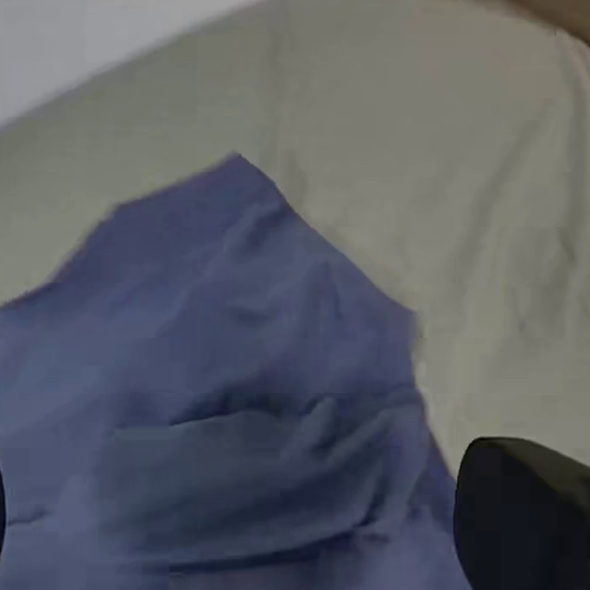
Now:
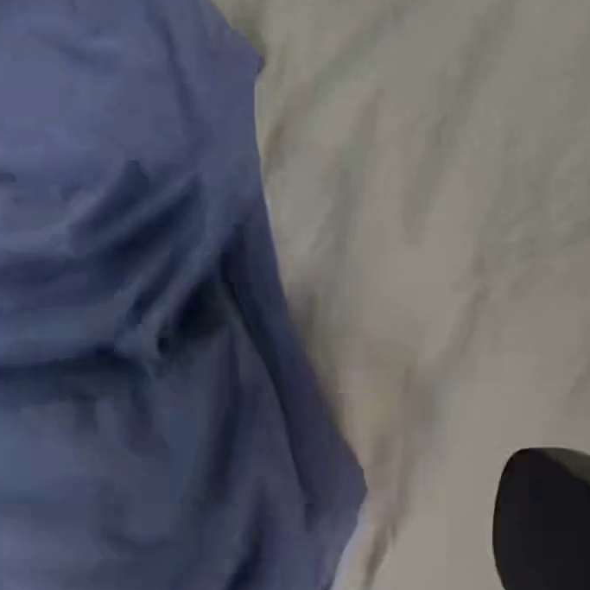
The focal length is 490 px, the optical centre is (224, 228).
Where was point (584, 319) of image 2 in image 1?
out of view
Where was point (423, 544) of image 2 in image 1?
out of view
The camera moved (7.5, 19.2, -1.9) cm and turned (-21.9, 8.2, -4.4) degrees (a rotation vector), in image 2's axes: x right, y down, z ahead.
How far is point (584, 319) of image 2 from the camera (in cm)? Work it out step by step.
Same point in image 1: out of view, so can't triangulate
Depth by eye ≈ 15.2 cm
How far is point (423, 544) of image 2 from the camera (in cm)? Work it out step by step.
Same point in image 1: out of view, so can't triangulate
Depth by eye ≈ 13.5 cm
